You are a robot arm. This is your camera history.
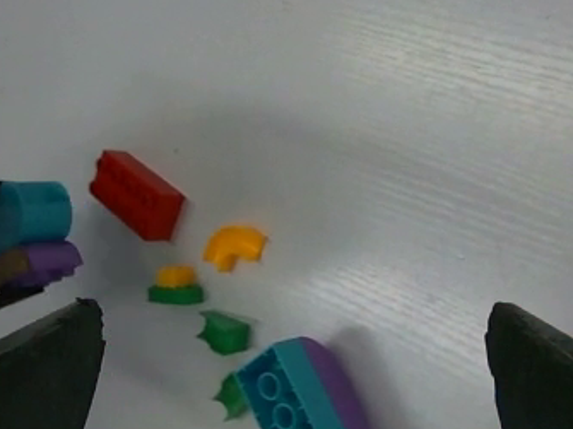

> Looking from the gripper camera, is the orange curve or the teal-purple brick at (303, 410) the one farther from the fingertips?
The orange curve.
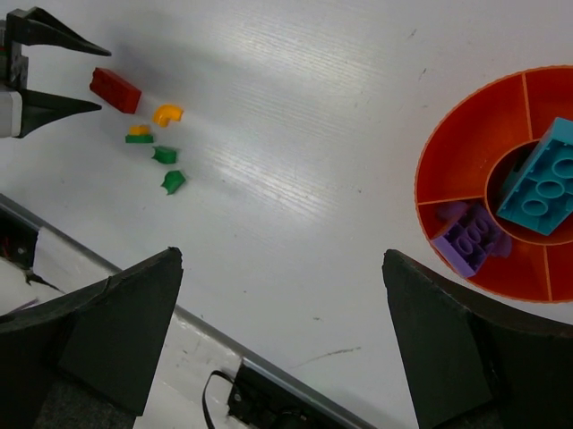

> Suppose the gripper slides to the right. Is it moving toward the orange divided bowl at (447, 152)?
Yes.
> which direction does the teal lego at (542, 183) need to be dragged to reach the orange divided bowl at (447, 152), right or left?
Left.
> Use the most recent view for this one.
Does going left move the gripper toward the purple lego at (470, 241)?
No.
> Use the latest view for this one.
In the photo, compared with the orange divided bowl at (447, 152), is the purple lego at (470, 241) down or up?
Down.
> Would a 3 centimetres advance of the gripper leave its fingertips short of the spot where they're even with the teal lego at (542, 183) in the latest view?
Yes.
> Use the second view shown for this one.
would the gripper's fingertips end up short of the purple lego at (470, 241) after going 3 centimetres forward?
Yes.
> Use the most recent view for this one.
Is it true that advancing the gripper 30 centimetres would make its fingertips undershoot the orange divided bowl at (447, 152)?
No.
